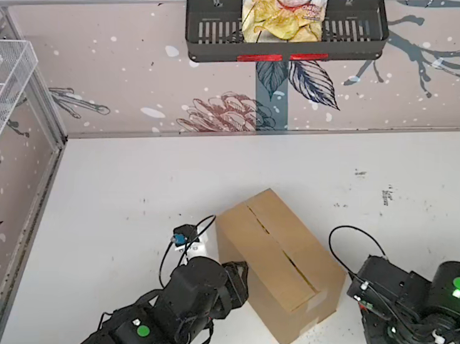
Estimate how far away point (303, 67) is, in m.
1.140
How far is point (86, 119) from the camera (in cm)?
124.0
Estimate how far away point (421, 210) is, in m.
1.080
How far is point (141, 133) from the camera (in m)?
1.266
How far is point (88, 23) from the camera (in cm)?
102.9
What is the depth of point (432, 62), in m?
1.128
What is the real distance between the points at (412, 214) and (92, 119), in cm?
86.3
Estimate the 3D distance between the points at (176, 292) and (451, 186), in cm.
80.8
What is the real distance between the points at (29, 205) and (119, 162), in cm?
24.7
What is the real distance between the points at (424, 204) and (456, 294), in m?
0.623
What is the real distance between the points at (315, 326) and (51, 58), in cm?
86.1
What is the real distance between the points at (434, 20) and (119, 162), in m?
0.845
